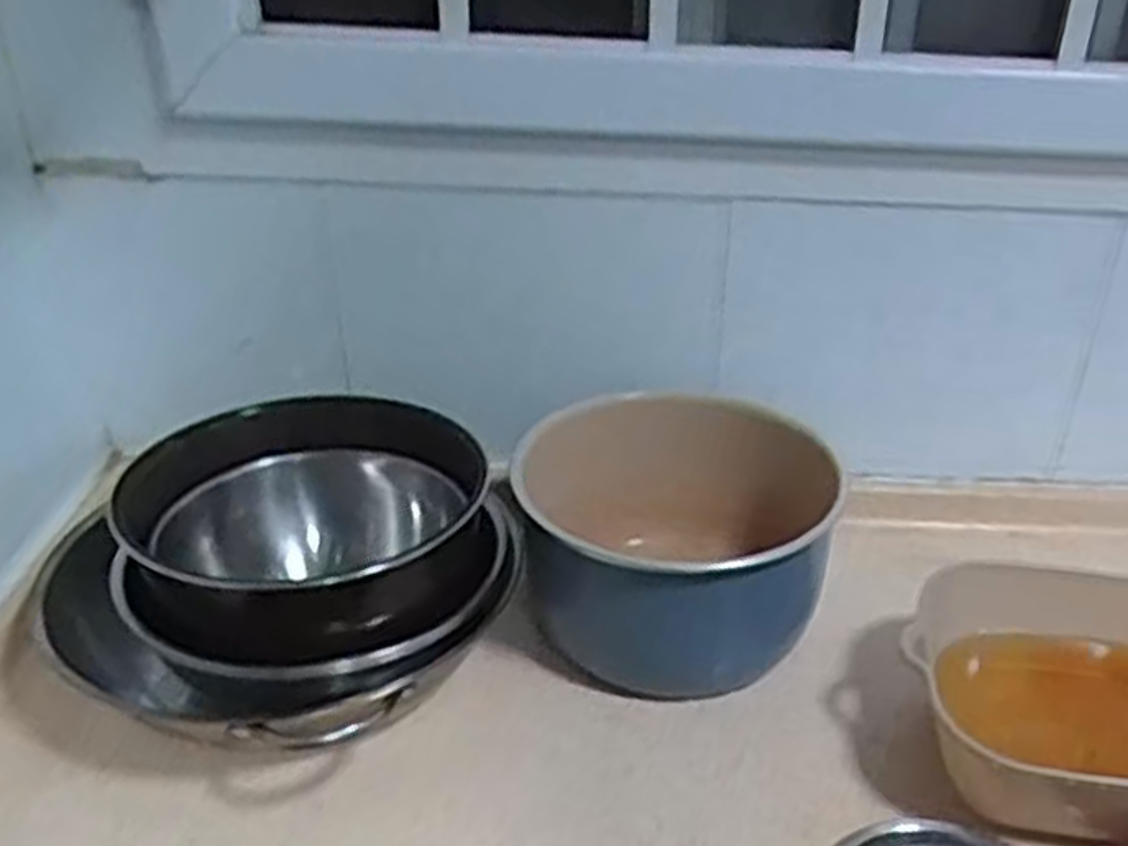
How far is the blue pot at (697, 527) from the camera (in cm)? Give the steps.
Edges: (509, 489), (844, 489)
Real span: about 24.4 cm
Apparent span = 844 - 509 = 335 px
Focal length: about 1120 px
Distance = focal length * real span / apparent span = 1120 * 24.4 / 335 = 81.6 cm
